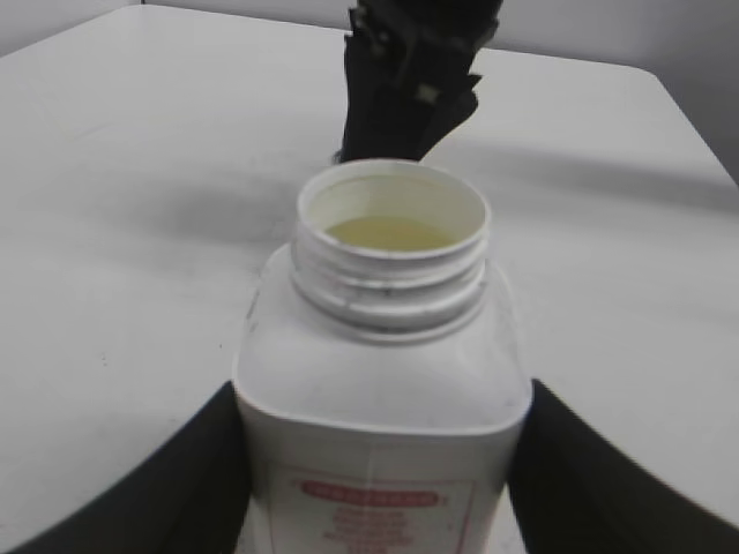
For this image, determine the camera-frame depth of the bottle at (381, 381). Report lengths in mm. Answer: 95
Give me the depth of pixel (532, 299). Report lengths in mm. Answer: 284
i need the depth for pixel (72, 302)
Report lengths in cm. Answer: 25.4
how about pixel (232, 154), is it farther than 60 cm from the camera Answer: no
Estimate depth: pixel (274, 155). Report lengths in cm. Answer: 37.9
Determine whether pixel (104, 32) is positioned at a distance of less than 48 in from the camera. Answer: yes
